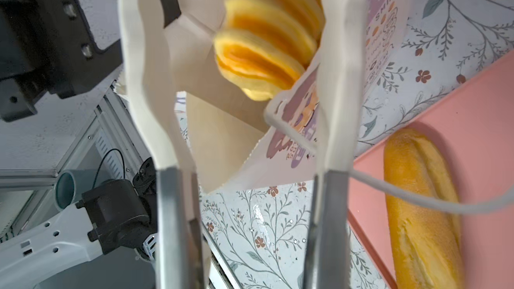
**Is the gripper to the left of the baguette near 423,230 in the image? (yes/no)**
yes

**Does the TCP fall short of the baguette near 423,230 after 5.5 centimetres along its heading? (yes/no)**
yes

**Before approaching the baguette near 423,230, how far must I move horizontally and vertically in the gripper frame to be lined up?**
17.7 centimetres to the right, 12.2 centimetres down

